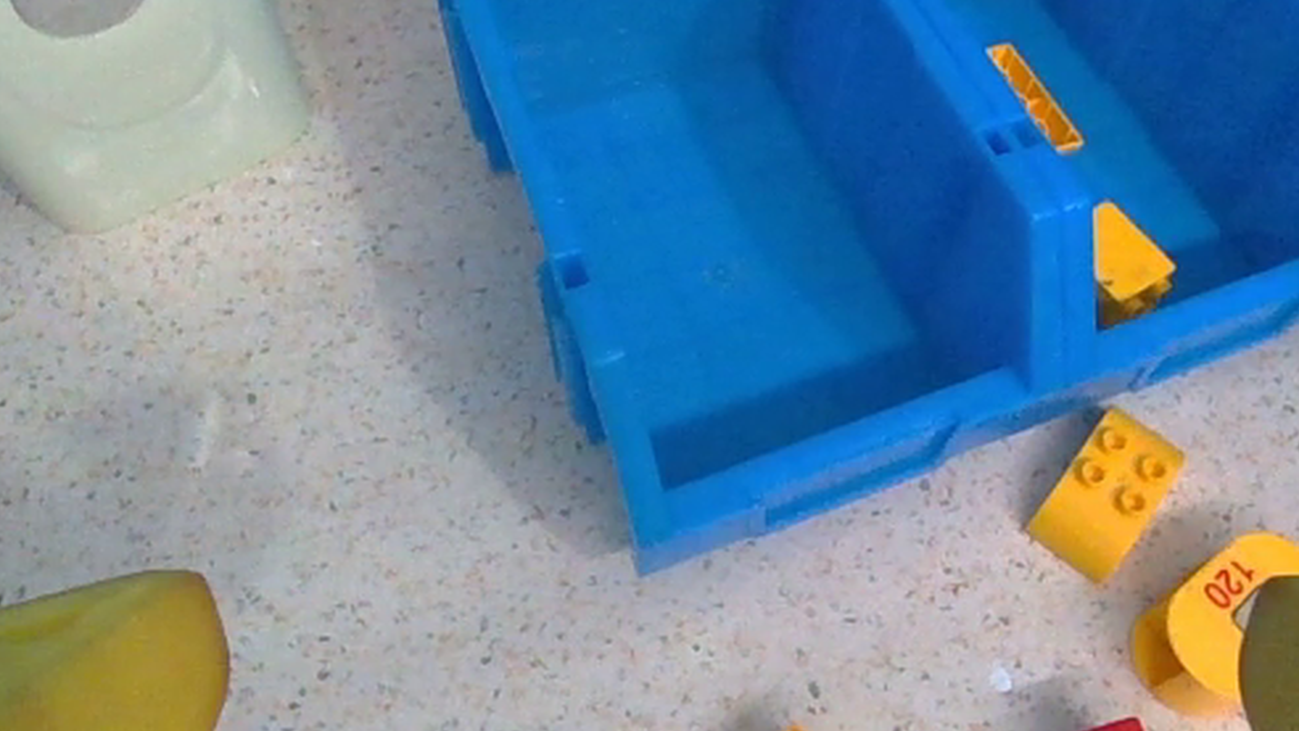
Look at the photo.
Would you be wrong to say the yellow brick located at column 1091, row 521 is in neither the centre nor the left of the picture?
=> no
If someone looks at this photo as it is, which side, left or right, should they search for the yellow brick located at column 1091, row 521?
=> right
